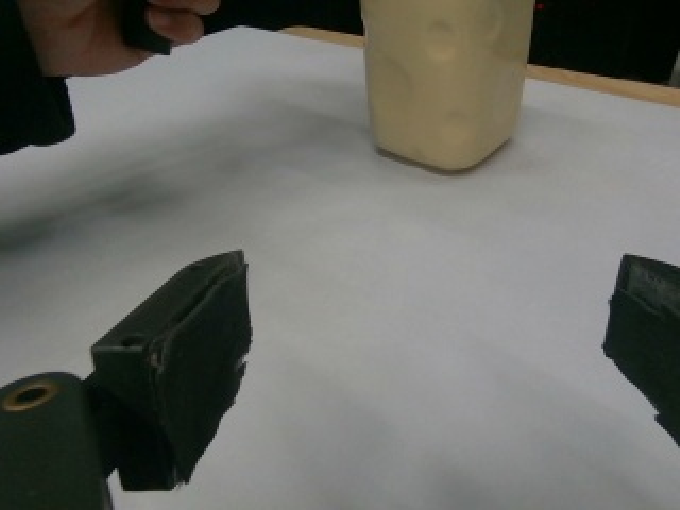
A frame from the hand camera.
Find the depth of the cup at pixel (445, 81). Roughly is fine.
Answer: Somewhere near 25 cm.
Find the depth of the surface at (383, 52). Roughly is fine.
Answer: Somewhere near 27 cm.
Find the depth of the surface at (536, 224). Roughly is fine.
Answer: Somewhere near 24 cm.
Find the depth of the surface at (409, 117). Roughly is fine.
Answer: Somewhere near 28 cm.
Find the depth of the surface at (466, 28). Roughly is fine.
Answer: Somewhere near 23 cm.
Find the depth of the surface at (328, 477). Roughly is fine.
Answer: Somewhere near 15 cm.
